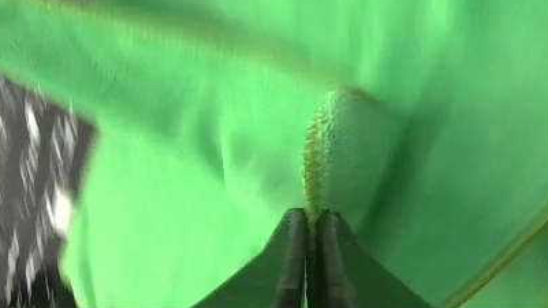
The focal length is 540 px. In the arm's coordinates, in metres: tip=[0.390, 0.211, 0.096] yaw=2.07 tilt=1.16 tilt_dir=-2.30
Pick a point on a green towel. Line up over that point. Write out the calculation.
Green towel: at (443, 51)
Where the gripper would land: (428, 227)
Error right in the picture ≈ 0.012 m
Error up in the picture ≈ 0.066 m
Picture right, in the arm's axes = (cos(yaw), sin(yaw)) = (cos(2.07), sin(2.07)) = (-0.479, 0.878)
Picture up, in the arm's axes = (-sin(yaw), cos(yaw)) = (-0.878, -0.479)
Move = error right × picture right + error up × picture up = 0.012 × (-0.479, 0.878) + 0.066 × (-0.878, -0.479) = (-0.064, -0.021) m
New position = tip + move = (0.390, 0.211) + (-0.064, -0.021) = (0.326, 0.190) m
Length of the move = √((-0.064)² + (-0.021)²) = 0.067 m
Lined up to begin with (within 0.02 m)? 0.067 ≥ 0.02, so no
